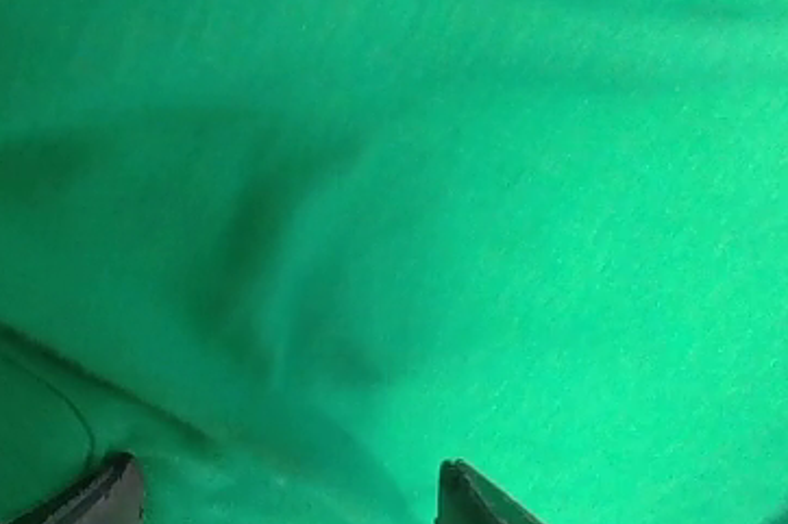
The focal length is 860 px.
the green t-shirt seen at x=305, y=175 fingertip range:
2.0 in.
